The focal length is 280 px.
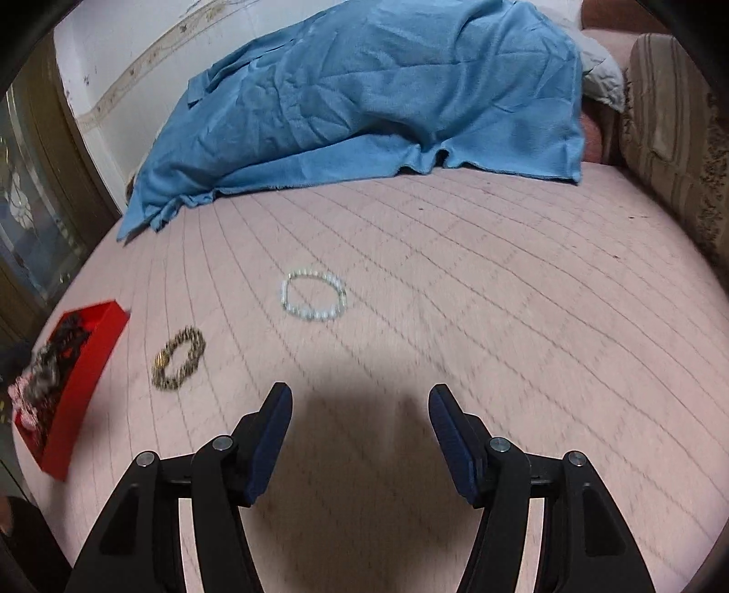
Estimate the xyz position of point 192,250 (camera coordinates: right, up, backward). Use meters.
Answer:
(-0.239, 0.091, -0.341)

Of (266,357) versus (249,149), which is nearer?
(266,357)

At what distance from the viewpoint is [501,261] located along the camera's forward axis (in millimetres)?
208

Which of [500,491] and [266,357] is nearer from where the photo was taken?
[500,491]

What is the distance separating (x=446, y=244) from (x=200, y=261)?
291 millimetres

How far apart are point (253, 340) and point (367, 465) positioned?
130mm

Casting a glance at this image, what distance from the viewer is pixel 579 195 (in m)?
0.25

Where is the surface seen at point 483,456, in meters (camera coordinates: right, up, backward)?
(0.037, -0.042, -0.070)

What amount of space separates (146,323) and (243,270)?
14.0cm

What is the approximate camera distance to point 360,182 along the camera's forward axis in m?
0.35

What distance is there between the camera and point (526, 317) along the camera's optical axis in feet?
0.56

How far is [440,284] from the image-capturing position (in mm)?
207

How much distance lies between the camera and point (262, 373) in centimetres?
18.8

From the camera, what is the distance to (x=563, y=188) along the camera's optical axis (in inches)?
10.55

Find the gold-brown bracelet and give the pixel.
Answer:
(179,358)

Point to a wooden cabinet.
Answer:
(32, 205)

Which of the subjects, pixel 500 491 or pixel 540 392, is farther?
pixel 540 392

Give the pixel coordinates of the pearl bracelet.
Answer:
(313, 295)

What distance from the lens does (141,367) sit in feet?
0.70

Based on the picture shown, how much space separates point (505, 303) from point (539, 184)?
0.23 meters

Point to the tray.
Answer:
(87, 365)
